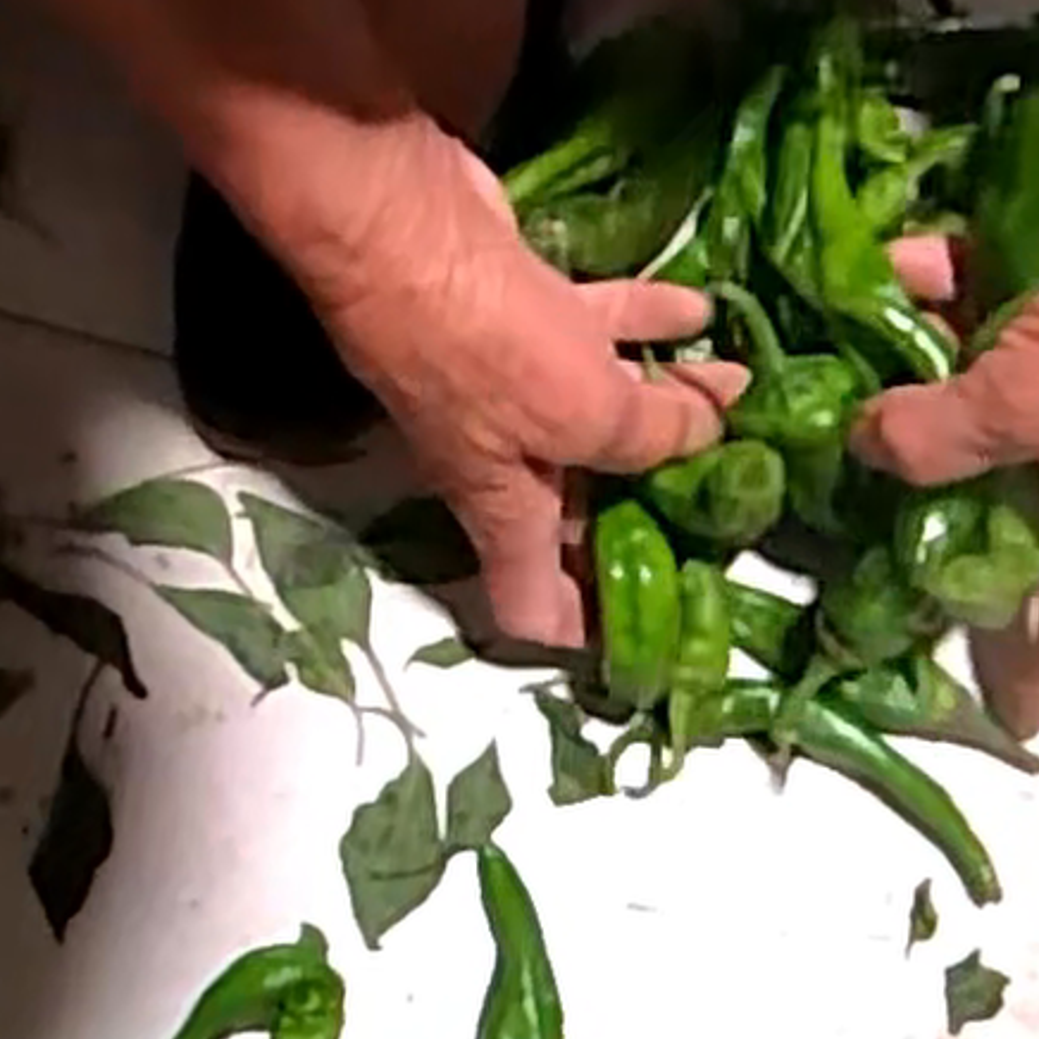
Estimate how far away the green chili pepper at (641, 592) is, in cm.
44.6
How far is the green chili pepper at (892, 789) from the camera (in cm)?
47.4
